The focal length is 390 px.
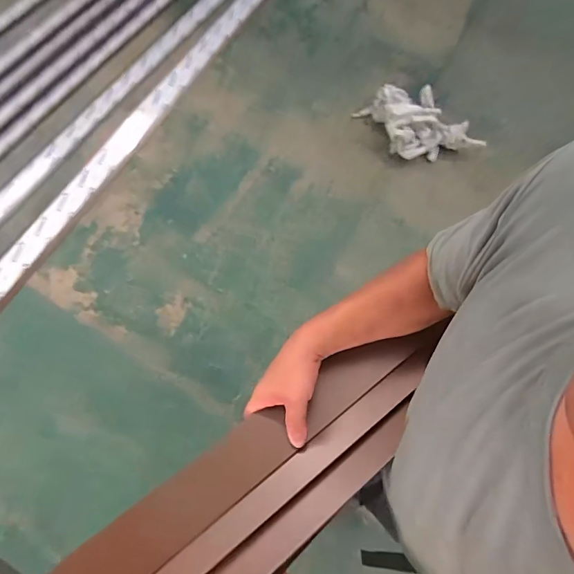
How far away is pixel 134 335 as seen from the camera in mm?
1492

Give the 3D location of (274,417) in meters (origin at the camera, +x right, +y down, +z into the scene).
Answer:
(-0.016, 0.168, 0.506)

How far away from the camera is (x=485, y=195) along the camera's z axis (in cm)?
164.5

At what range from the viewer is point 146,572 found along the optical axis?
440 millimetres

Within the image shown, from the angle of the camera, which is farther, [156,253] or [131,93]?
[156,253]

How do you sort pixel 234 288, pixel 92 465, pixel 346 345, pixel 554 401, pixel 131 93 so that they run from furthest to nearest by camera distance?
pixel 234 288 > pixel 92 465 > pixel 131 93 > pixel 346 345 > pixel 554 401

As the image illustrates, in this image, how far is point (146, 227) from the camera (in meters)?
1.626

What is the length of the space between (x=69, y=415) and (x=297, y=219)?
1.120 m

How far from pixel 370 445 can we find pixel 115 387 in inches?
45.15

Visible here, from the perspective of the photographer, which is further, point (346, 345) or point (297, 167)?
point (297, 167)

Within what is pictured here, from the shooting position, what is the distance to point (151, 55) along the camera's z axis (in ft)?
2.591

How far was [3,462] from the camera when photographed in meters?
1.301

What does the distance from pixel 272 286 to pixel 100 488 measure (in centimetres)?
90.2

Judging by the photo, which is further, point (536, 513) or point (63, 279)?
point (63, 279)

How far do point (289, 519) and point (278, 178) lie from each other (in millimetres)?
1537

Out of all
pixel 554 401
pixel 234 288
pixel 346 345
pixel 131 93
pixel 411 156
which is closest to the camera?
pixel 554 401

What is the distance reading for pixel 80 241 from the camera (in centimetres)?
162.3

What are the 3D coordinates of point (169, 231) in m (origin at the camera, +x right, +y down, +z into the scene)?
(-0.486, -0.229, 1.616)

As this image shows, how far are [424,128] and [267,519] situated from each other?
66.95 inches

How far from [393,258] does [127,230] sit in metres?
1.124

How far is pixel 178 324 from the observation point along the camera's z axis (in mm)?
1505

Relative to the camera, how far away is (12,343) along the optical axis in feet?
4.321

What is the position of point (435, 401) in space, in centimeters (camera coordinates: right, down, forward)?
(13.0, 10.1, 34.5)
